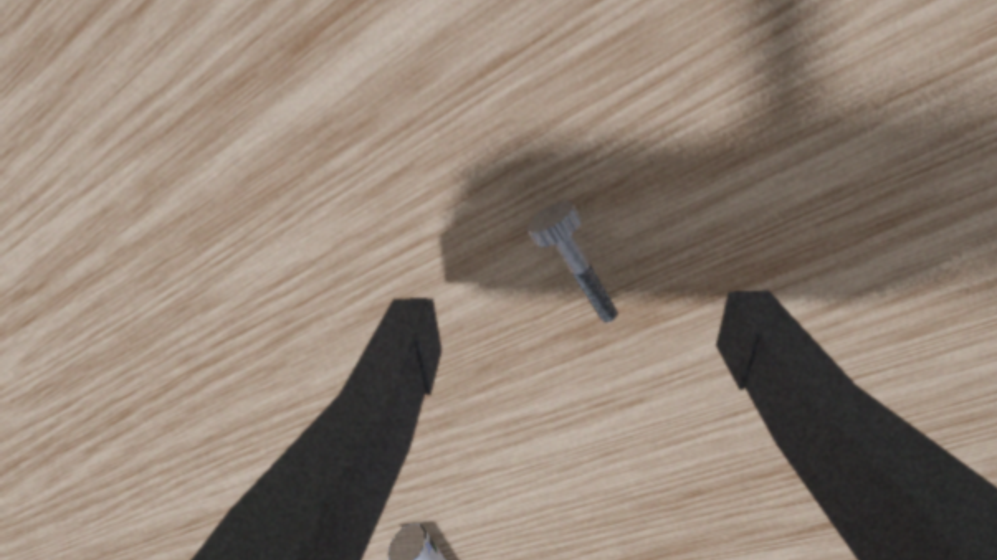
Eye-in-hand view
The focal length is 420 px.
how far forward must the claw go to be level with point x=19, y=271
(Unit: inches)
1.4 inches.
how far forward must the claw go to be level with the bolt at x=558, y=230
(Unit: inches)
0.4 inches.
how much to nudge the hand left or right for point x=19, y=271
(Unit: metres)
Left by 0.188 metres.
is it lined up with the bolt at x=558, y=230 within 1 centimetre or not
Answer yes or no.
No.
